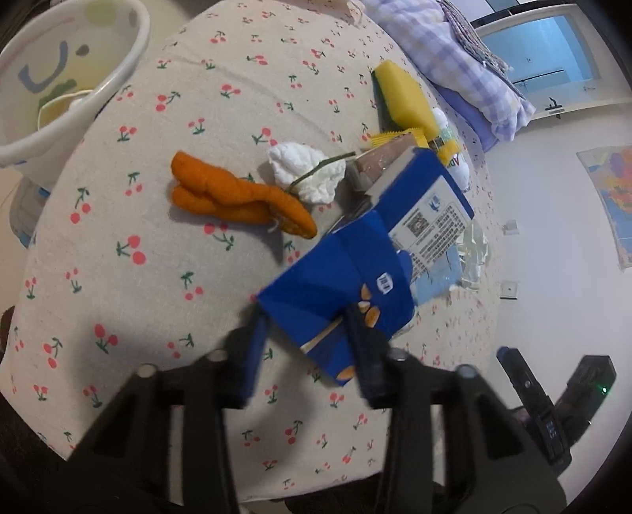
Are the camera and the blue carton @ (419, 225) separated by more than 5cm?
yep

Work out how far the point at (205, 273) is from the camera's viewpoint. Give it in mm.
112mm

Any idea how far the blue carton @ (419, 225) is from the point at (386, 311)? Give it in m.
0.047m

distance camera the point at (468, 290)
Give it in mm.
311mm

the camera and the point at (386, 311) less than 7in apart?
yep

